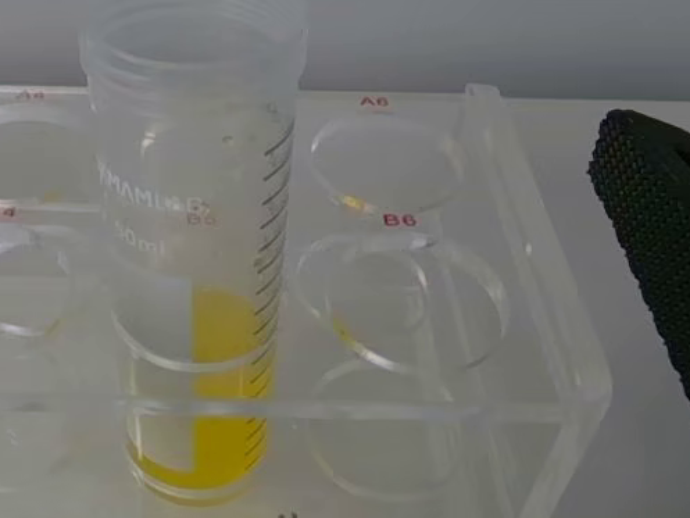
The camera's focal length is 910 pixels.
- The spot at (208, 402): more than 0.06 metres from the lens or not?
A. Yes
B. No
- A.
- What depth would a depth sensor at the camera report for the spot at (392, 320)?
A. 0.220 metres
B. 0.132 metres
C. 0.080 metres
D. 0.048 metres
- A.
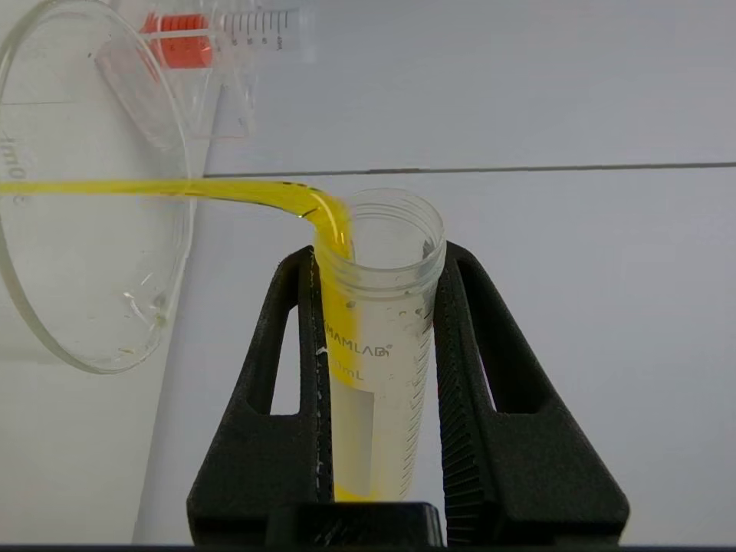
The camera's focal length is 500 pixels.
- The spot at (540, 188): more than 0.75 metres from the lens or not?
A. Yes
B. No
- B.
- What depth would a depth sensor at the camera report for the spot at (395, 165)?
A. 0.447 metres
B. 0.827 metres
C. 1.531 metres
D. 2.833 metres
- A.
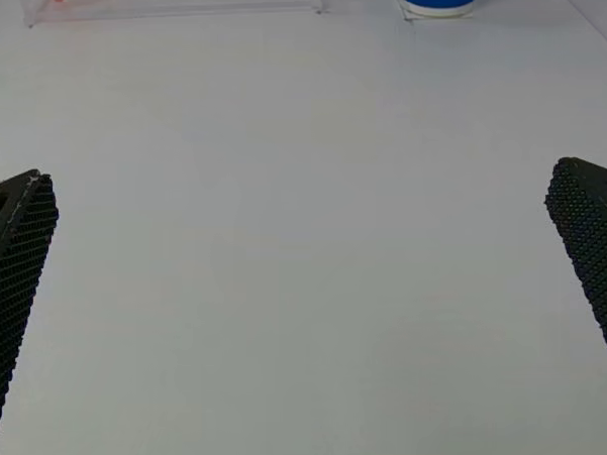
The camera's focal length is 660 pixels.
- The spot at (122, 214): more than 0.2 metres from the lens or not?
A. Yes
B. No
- A.
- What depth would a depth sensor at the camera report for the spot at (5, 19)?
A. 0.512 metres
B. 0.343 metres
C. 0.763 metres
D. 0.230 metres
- A.
